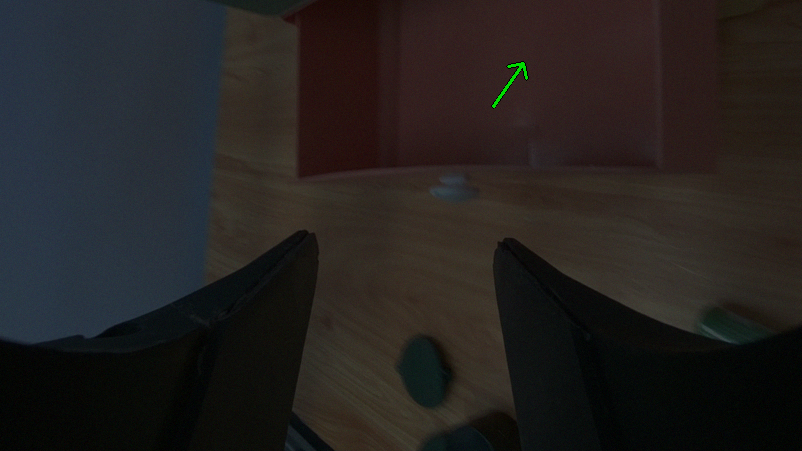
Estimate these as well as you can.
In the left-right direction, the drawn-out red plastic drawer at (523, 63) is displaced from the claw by 5.6 cm right.
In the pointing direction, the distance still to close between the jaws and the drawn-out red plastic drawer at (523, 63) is 10.2 cm.
